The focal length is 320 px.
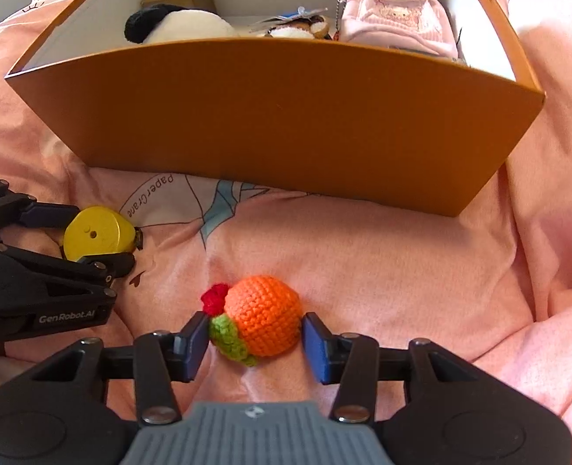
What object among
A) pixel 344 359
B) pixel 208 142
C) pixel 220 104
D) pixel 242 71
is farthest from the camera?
pixel 208 142

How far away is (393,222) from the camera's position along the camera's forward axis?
0.187 metres

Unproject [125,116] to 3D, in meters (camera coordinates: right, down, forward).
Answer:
(-0.091, -0.068, 0.164)

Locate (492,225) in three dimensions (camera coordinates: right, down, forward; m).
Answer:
(0.130, -0.005, 0.175)

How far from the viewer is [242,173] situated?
20.4 cm

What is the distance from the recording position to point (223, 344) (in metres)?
0.132

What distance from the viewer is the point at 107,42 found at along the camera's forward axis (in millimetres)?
221

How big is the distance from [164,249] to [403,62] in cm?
18.0

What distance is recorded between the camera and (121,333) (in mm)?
185

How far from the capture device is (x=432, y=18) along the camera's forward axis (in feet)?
0.620

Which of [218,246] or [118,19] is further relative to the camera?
[118,19]

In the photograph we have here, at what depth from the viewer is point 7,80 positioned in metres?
0.134

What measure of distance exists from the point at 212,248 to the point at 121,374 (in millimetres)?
116

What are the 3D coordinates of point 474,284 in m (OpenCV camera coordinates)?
(0.104, 0.027, 0.156)

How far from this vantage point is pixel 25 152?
197mm

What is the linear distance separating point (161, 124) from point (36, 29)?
253 millimetres

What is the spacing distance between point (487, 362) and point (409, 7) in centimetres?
24.7

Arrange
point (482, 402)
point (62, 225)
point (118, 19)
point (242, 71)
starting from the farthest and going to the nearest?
point (118, 19), point (62, 225), point (242, 71), point (482, 402)

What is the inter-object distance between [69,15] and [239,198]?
0.661ft

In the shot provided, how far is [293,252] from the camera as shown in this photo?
183mm

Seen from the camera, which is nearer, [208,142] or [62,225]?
[208,142]

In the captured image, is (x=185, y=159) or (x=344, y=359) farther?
(x=185, y=159)
